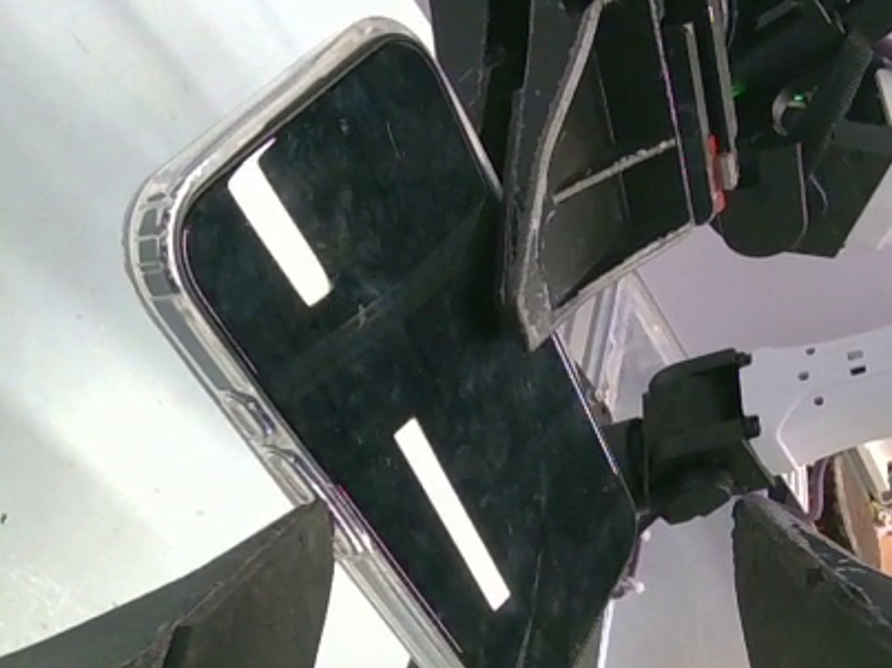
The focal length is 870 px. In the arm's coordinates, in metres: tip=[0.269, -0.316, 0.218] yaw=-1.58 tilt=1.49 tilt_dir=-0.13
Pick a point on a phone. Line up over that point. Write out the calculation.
Phone: at (315, 255)
Spot straight below the gripper: (409, 547)
Error right in the picture ~ -0.042 m
Error up in the picture ~ 0.035 m
Picture right, in the arm's axes = (cos(yaw), sin(yaw)) = (cos(-1.58), sin(-1.58)) = (-0.009, -1.000)
Picture up, in the arm's axes = (-sin(yaw), cos(yaw)) = (1.000, -0.009)
Move = error right * picture right + error up * picture up = -0.042 * (-0.009, -1.000) + 0.035 * (1.000, -0.009) = (0.035, 0.042) m
New position = tip + move = (0.269, -0.316) + (0.035, 0.042) = (0.304, -0.274) m
Length of the move = sqrt(0.035**2 + 0.042**2) = 0.055 m
Already lined up (within 0.02 m)? 0.055 >= 0.02, so no
